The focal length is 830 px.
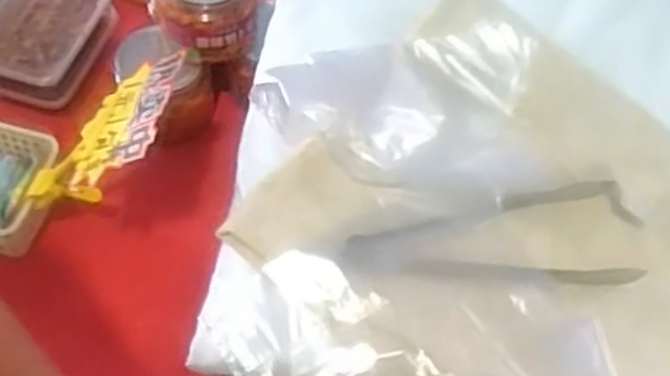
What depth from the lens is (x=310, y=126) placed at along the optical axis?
2.166ft

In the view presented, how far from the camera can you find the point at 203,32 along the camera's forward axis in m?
0.892

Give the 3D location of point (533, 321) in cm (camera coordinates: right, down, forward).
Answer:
(14.6, 9.8, 62.1)

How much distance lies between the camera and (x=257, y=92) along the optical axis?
0.686 metres

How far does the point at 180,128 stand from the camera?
99.4cm

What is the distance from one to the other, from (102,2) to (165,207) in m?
0.269

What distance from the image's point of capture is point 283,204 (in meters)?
0.640

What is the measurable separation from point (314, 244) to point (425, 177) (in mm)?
105

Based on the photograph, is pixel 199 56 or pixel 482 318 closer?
pixel 482 318

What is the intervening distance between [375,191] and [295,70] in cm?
12.8

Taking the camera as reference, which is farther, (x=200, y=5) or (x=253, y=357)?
(x=200, y=5)

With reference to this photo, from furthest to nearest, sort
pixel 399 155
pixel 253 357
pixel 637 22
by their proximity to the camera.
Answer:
1. pixel 637 22
2. pixel 399 155
3. pixel 253 357

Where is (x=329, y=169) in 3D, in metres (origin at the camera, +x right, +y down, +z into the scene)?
(-0.005, -0.015, 0.663)

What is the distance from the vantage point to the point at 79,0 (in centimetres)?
100.6

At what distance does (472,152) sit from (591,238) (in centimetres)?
12.0

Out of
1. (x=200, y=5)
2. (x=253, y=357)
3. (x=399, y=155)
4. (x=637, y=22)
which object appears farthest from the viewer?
(x=200, y=5)

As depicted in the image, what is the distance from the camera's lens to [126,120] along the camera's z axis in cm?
73.3

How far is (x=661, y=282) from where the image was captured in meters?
0.684

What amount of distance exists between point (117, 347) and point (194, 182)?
0.208 meters

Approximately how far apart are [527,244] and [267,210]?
0.674ft

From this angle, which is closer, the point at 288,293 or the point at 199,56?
the point at 288,293

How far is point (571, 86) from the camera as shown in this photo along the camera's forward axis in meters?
0.740

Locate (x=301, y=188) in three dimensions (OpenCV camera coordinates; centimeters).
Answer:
(-2.6, 0.1, 65.1)
